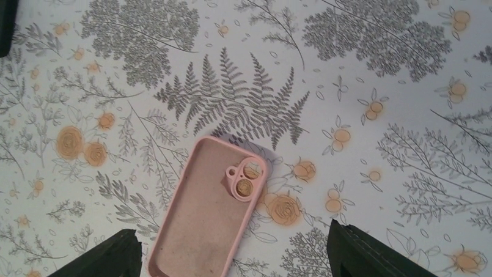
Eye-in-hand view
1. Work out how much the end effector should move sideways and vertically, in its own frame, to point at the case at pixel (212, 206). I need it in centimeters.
It's 2.6 centimeters left and 8.6 centimeters down in the gripper's frame.
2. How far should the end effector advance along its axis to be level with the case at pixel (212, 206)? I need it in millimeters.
Approximately 132 millimeters.
